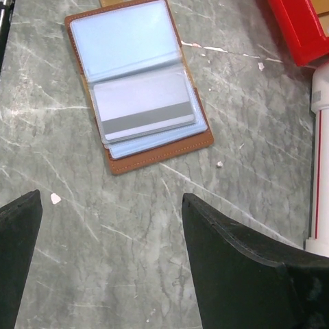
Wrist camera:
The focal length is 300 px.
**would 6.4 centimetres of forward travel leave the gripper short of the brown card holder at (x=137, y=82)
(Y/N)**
Y.

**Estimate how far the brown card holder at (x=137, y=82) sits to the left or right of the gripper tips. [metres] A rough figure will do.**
0.02 metres right.

